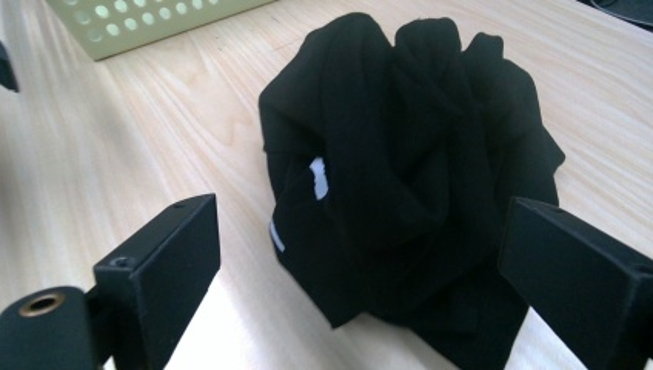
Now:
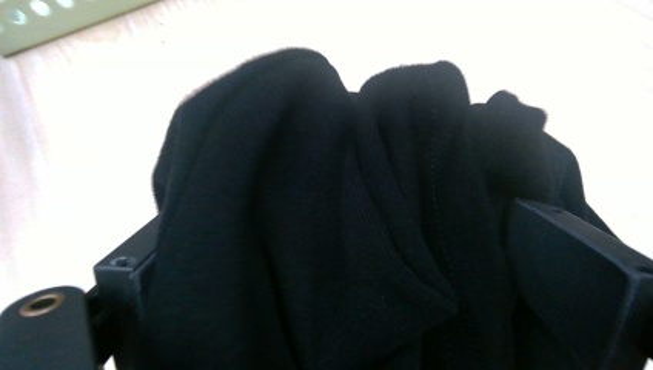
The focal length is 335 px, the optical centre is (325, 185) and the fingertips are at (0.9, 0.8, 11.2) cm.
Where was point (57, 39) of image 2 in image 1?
[136, 48]
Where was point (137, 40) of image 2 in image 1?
[199, 49]
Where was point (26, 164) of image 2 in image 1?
[120, 139]
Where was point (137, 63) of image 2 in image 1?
[202, 63]
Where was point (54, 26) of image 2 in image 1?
[137, 38]
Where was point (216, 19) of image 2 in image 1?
[259, 34]
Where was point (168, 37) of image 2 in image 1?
[223, 46]
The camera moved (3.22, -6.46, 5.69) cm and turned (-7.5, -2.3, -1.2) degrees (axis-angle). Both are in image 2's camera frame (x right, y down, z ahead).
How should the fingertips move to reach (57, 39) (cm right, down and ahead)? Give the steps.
Match in image 1: (136, 48)
Lens distortion: small
With the camera's turn undone = (136, 48) rotated by (7.5, 2.3, 1.2) degrees = (145, -7)
Parallax in x = 145 - 57 = 88 px
Pixels from centre = 145 - 325 = -180 px
Depth = (focal length * move right - pixels from centre * move ahead) / parallax = (335 * 3.22 - (-180) * 5.69) / 88 = (1078.7 - (-1024.2)) / 88 = 2102.9 / 88 = 23.9 cm
Right of the camera: about -19.3 cm
Down from the camera: about -10.6 cm
Offset = (right, down, depth) - fingertips = (-19.3, -10.6, 23.9) - (0.9, 0.8, 11.2) = (-20.2, -11.4, 12.7) cm
Is that point where the fingertips would close? no
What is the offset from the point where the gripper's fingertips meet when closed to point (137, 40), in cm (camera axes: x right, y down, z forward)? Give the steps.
Match in image 1: (199, 49)
Lens distortion: small
With the camera's turn undone = (199, 49) rotated by (7.5, 2.3, 1.2) degrees = (210, -5)
Parallax in x = 210 - 137 = 73 px
Pixels from centre = 210 - 325 = -115 px
Depth = (focal length * move right - pixels from centre * move ahead) / parallax = (335 * 3.22 - (-115) * 5.69) / 73 = (1078.7 - (-654.35)) / 73 = 1733.05 / 73 = 23.7 cm
Right of the camera: about -13.4 cm
Down from the camera: about -10.4 cm
Offset = (right, down, depth) - fingertips = (-13.4, -10.4, 23.7) - (0.9, 0.8, 11.2) = (-14.3, -11.2, 12.5) cm
Is that point where the fingertips would close? no
